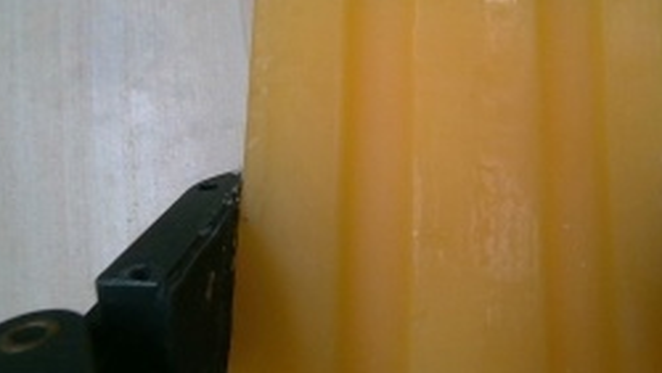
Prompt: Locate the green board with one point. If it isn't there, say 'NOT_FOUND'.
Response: NOT_FOUND

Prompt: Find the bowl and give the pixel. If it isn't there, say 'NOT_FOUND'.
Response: NOT_FOUND

